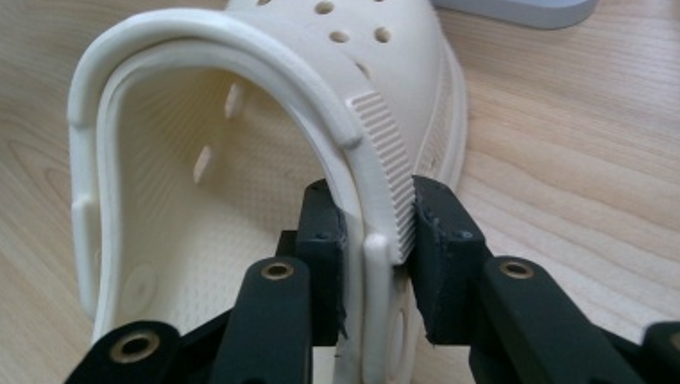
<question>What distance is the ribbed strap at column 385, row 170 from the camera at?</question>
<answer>About 0.084 m.</answer>
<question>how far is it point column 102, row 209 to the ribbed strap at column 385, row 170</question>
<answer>Roughly 0.083 m in a straight line.</answer>
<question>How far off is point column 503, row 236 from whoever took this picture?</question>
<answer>That's 0.150 m.</answer>
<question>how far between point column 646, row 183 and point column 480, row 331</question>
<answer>They're about 0.121 m apart.</answer>
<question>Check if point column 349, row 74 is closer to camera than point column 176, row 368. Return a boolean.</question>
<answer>False</answer>
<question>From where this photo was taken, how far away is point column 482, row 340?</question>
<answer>0.072 m from the camera.</answer>
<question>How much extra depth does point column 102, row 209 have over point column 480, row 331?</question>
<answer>It's 0.039 m deeper.</answer>
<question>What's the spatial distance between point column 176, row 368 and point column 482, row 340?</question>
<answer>Roughly 0.052 m in a straight line.</answer>
